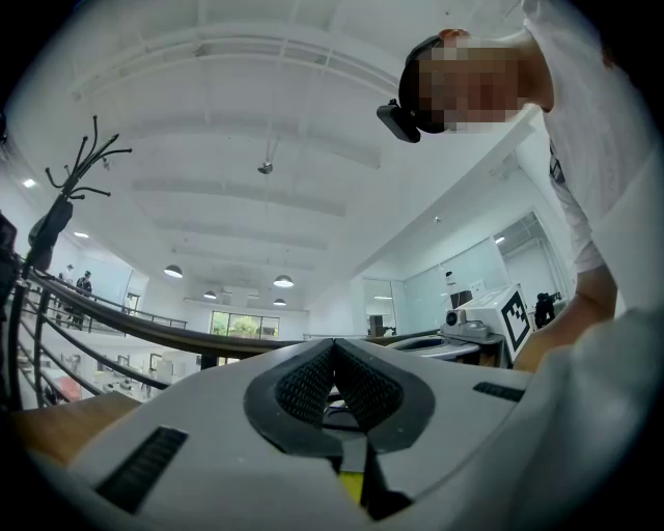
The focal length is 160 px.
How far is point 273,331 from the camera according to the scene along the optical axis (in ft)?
23.578

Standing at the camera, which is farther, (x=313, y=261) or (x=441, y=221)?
(x=313, y=261)

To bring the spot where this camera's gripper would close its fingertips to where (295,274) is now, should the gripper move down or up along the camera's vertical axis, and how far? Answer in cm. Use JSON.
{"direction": "down", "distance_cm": 34.4}

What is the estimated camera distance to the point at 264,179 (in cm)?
303.2

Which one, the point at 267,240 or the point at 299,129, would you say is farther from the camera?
the point at 267,240

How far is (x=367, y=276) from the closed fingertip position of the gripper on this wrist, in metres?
4.589

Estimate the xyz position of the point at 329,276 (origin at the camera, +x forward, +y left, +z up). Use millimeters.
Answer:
(4867, 128, -347)

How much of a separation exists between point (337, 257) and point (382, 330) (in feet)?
7.541

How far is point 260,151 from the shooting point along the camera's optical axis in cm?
241.5

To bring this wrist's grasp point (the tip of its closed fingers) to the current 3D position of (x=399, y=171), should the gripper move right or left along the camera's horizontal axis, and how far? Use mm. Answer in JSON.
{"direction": "right", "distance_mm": 1018}

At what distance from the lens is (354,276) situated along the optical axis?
144.30 inches

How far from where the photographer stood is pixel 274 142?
2.180m

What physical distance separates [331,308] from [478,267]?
165.57 inches

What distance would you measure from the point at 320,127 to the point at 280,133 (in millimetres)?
675

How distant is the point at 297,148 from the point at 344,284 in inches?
133.73

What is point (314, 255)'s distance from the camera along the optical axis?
5.669 meters

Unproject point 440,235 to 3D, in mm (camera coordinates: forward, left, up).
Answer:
(3485, -2704, 746)

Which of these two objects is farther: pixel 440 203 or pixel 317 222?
pixel 317 222

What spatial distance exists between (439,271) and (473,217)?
1.552m

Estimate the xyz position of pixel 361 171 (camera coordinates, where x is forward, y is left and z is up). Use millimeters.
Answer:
(2960, -585, 1962)

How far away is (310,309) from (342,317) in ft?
11.574

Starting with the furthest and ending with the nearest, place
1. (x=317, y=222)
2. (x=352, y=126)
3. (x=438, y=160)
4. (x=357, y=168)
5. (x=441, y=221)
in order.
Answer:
1. (x=317, y=222)
2. (x=441, y=221)
3. (x=357, y=168)
4. (x=352, y=126)
5. (x=438, y=160)

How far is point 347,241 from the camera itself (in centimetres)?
379.8

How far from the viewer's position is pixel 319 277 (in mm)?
5914

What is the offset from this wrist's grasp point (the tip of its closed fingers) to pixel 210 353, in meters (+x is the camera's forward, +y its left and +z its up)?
(0.340, 0.469, -0.276)

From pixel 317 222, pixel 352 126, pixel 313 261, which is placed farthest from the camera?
pixel 313 261

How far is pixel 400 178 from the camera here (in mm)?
2083
